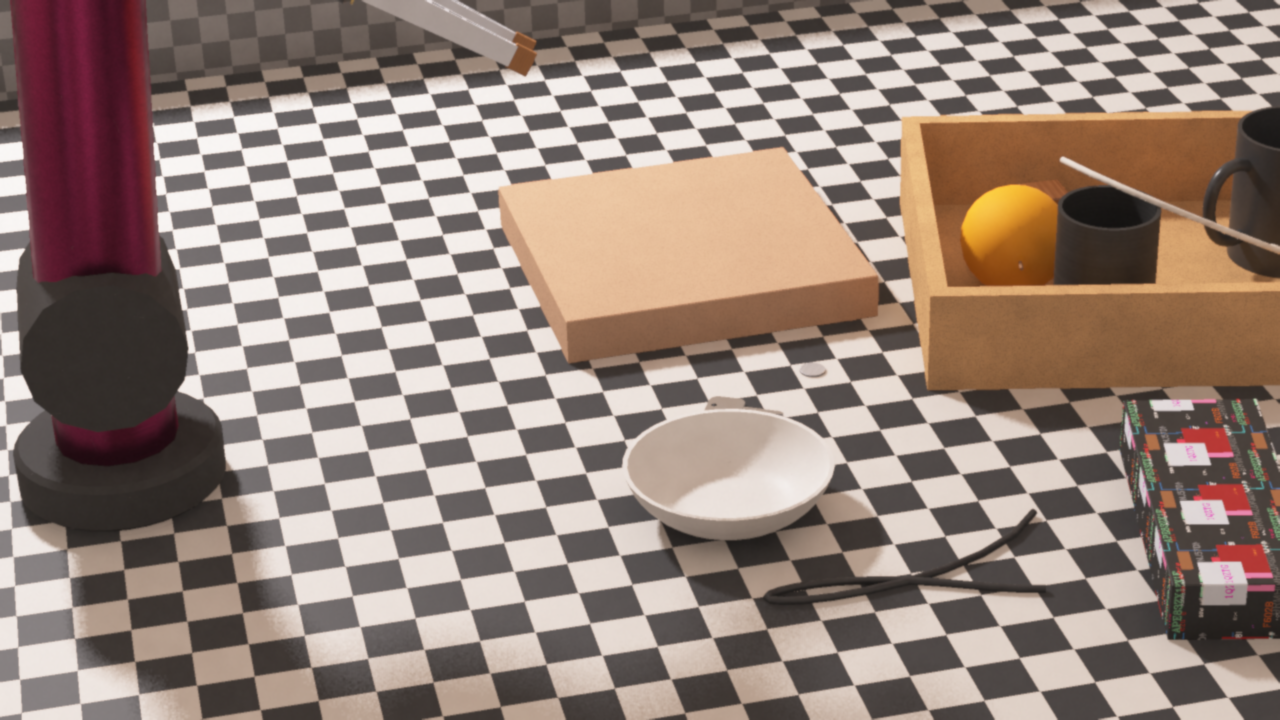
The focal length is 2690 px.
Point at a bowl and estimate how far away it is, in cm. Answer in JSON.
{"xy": [728, 472], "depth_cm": 179.2}
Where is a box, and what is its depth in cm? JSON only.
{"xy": [684, 254], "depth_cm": 200.6}
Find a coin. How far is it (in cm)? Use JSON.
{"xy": [812, 370], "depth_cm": 191.5}
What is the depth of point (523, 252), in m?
2.050
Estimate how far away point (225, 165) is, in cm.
224.6
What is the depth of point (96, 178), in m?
1.665
